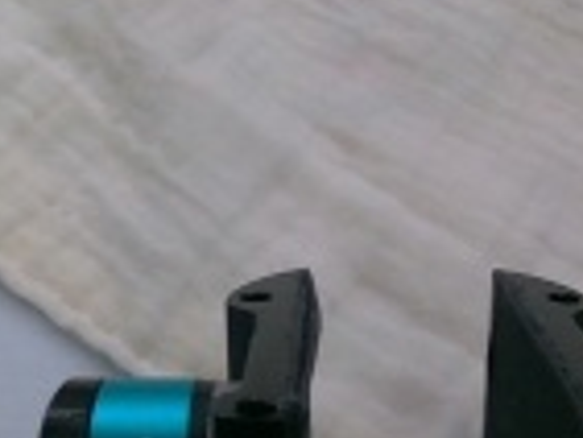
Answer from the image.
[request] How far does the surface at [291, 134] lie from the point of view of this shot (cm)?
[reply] That's 16.6 cm.
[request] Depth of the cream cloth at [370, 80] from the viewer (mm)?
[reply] Its depth is about 175 mm.
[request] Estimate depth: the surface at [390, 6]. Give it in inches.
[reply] Around 7.4 in.
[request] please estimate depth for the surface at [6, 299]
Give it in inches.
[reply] 5.7 in from the camera.
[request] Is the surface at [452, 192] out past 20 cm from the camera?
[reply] No
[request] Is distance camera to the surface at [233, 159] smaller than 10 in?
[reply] Yes
